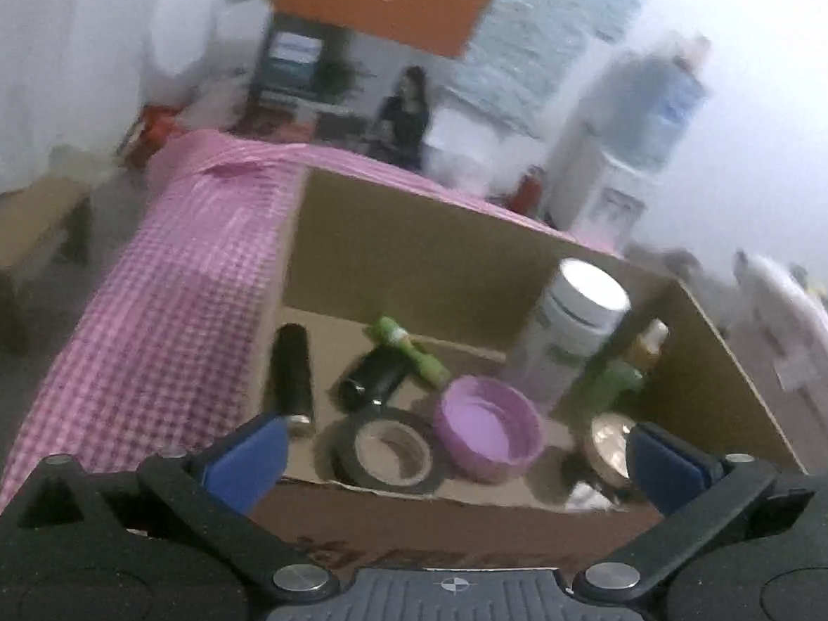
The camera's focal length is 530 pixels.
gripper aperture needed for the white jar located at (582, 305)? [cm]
5.1 centimeters
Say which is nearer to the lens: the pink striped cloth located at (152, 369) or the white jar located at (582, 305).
The pink striped cloth, it seems.
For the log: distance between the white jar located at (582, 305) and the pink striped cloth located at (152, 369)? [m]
Looks like 0.269 meters.
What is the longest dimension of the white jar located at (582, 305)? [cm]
About 10.2 centimeters.
